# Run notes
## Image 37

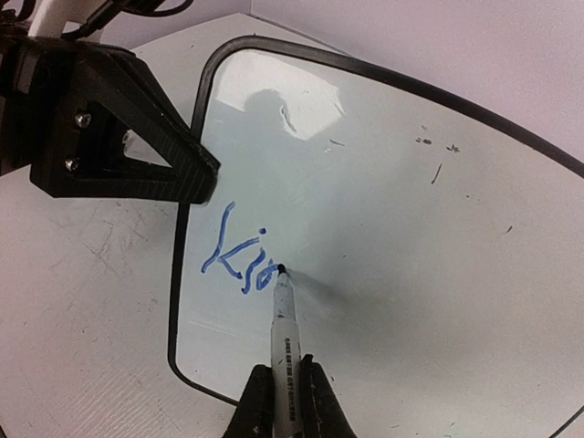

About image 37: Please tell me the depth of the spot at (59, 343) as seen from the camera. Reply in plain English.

Somewhere near 20.8cm.

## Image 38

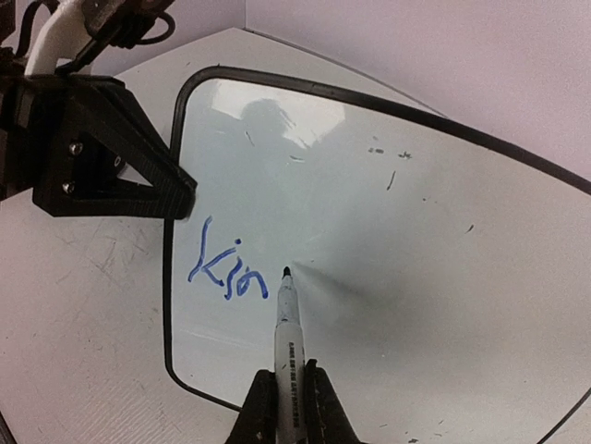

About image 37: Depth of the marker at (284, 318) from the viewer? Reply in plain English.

It's roughly 10.4cm from the lens.

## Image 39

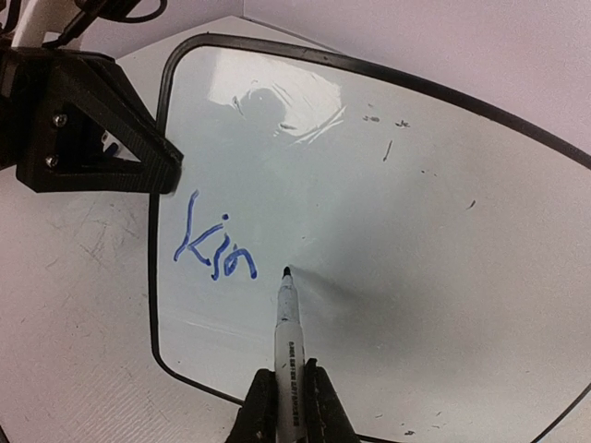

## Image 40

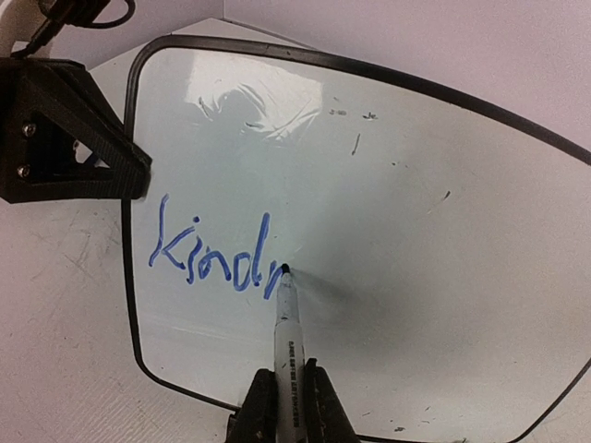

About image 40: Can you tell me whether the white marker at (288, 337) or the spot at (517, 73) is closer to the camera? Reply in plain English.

That would be the white marker at (288, 337).

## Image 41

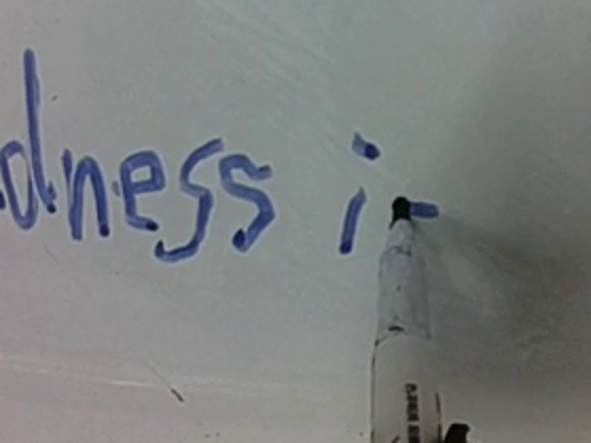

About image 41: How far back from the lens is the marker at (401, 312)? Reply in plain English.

Somewhere near 11.1cm.

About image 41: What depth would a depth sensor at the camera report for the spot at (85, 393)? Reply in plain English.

17.8cm or so.

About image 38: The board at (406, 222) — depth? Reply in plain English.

Around 12.5cm.

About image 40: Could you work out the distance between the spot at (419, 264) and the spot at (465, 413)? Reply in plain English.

It's about 12.5cm.

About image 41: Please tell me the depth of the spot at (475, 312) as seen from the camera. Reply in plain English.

Approximately 14.2cm.

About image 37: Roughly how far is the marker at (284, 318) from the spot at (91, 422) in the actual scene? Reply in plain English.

I'd say 20.8cm.

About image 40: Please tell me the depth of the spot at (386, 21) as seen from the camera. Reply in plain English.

45.8cm from the camera.

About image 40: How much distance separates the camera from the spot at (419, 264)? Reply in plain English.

Its depth is about 12.6cm.

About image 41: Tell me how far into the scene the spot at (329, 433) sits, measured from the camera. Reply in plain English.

16.8cm or so.

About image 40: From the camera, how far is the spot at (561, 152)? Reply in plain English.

It's 9.6cm away.

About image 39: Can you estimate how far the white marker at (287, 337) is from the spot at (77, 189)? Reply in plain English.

Best guess: 11.6cm.

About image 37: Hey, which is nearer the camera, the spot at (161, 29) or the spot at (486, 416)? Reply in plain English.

I'd say the spot at (486, 416).

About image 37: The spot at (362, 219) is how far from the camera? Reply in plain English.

11.9cm, roughly.

